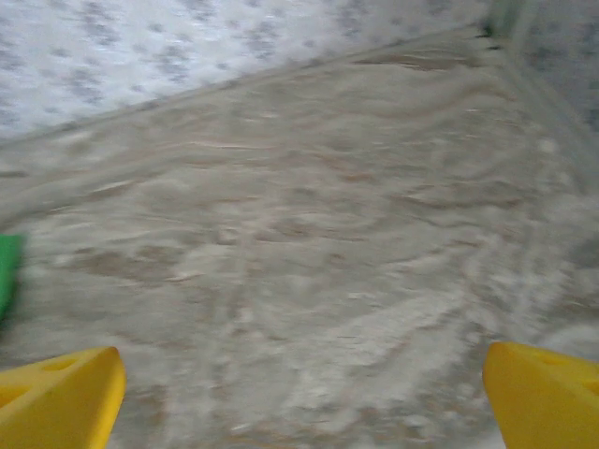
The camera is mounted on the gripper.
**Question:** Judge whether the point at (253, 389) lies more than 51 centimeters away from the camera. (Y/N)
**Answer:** N.

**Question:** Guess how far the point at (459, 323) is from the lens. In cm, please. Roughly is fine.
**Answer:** Roughly 27 centimeters.

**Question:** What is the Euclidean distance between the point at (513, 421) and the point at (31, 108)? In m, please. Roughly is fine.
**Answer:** ~0.57 meters

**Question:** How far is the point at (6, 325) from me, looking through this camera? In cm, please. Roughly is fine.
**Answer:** Roughly 33 centimeters.

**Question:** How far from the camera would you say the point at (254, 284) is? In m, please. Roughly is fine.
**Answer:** 0.31 meters or so.

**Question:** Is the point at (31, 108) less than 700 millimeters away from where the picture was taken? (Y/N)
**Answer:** Y.

